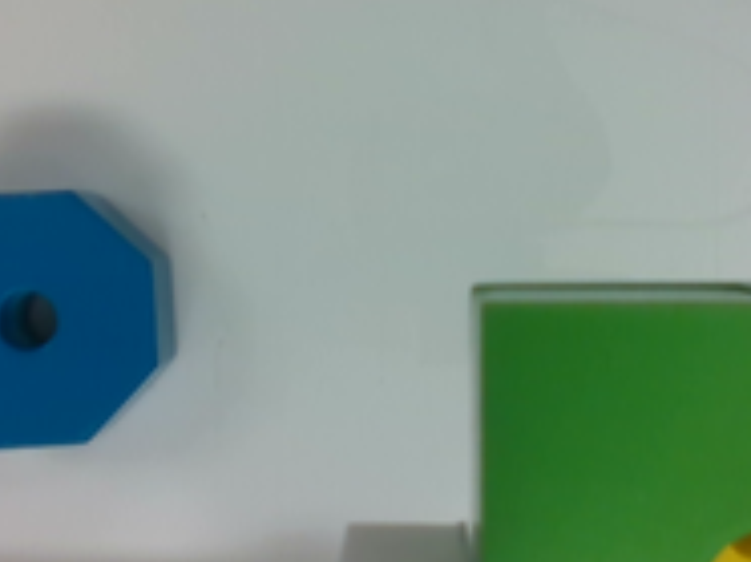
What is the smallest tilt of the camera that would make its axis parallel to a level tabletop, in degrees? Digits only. 87
